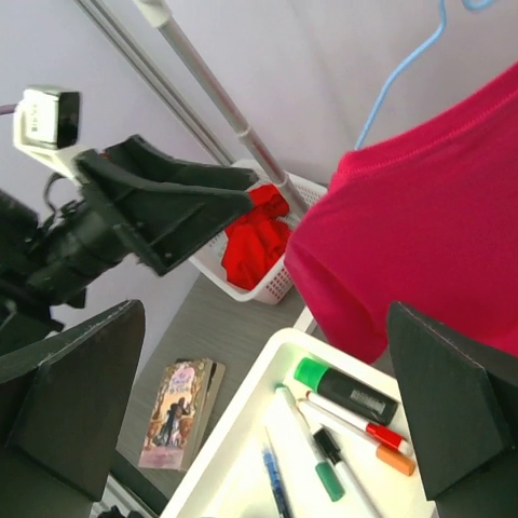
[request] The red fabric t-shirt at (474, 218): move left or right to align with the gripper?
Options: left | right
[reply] left
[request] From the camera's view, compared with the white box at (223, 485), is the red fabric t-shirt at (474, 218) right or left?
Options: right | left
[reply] right
